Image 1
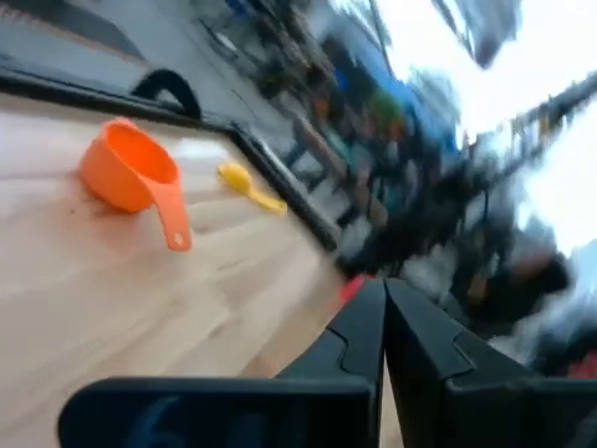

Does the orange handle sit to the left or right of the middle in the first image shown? left
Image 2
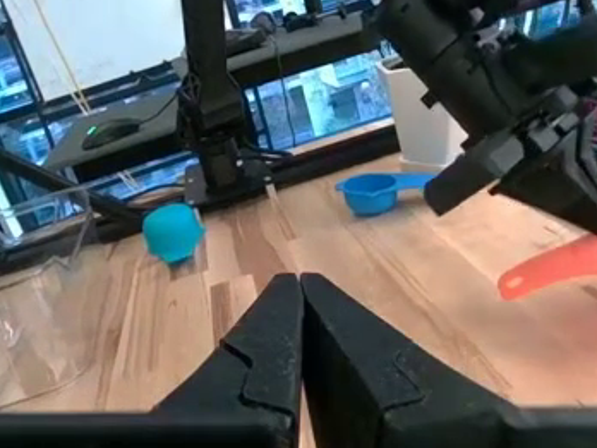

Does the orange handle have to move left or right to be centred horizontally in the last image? left
